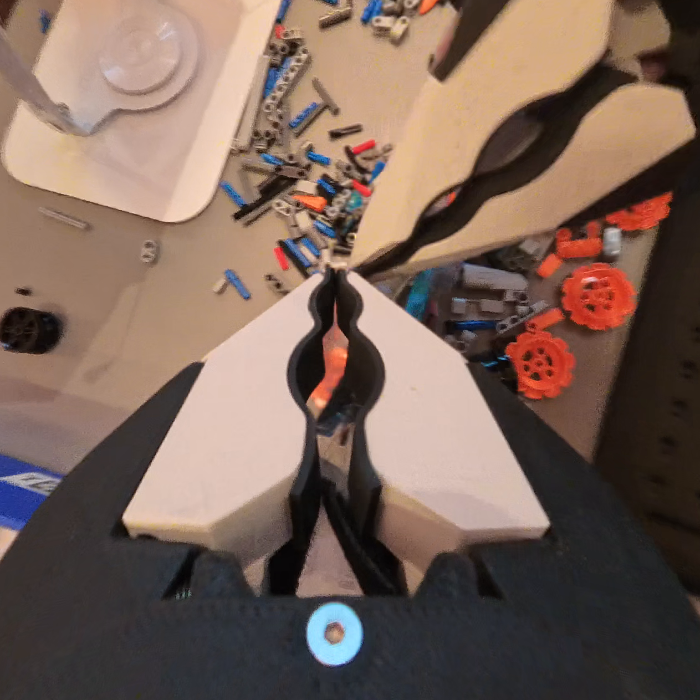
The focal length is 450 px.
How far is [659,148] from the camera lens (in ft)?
0.398

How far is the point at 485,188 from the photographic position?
0.132 m

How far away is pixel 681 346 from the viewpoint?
10.03 inches

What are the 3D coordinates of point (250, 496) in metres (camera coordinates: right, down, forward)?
(-0.015, 0.022, 0.069)

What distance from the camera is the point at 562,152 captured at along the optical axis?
12.2 centimetres

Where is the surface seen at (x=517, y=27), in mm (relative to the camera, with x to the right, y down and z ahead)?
(39, -77, 103)

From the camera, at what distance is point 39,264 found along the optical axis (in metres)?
0.308

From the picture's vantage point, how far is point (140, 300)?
30.0cm

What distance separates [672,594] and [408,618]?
0.114 feet

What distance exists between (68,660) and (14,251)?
35.3 cm

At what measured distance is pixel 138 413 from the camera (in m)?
0.082

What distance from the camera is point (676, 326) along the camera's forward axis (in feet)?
0.841

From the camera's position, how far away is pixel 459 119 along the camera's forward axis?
11.6cm

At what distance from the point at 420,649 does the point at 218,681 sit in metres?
0.021

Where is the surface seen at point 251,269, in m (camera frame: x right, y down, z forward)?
(-0.068, -0.056, 0.296)
